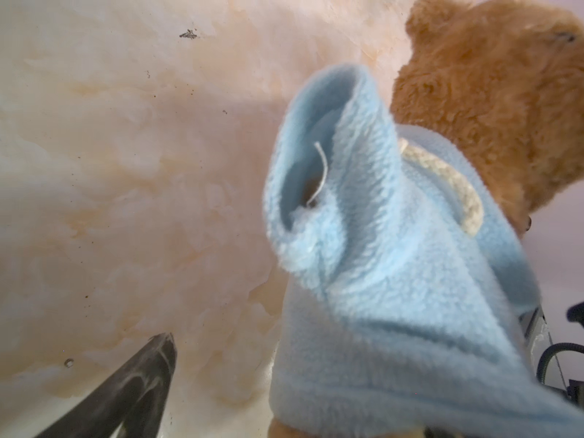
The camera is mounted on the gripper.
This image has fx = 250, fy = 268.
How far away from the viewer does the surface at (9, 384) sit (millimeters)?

Looking through the camera, the surface at (9, 384) is about 104 millimeters away.

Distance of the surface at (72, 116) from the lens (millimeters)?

The surface at (72, 116) sits 129 millimeters from the camera.

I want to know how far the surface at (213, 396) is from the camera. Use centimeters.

Looking through the camera, the surface at (213, 396) is about 15.1 centimeters away.

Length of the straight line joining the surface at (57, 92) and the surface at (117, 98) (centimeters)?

The direct distance between the surface at (57, 92) and the surface at (117, 98) works out to 2.8 centimeters.

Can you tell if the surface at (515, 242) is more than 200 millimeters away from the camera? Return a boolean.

false

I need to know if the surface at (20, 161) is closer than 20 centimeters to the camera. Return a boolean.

true

